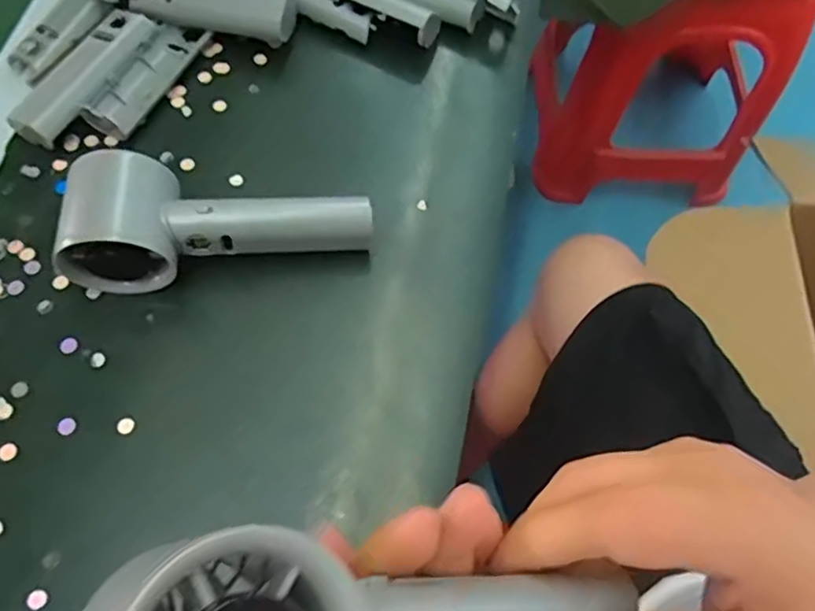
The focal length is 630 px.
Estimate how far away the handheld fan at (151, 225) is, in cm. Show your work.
Edges: (65, 190), (369, 249)
Real span ≈ 16.2 cm
Span in the image = sqrt((369 - 65)^2 + (249 - 190)^2) = 310 px
Depth = focal length * real span / span in the image = 630 * 16.2 / 310 = 32.9 cm
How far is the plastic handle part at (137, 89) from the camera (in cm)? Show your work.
Edges: (207, 32), (108, 136)
Real span ≈ 9.0 cm
Span in the image = sqrt((207 - 108)^2 + (136 - 32)^2) = 144 px
Depth = focal length * real span / span in the image = 630 * 9.0 / 144 = 39.4 cm
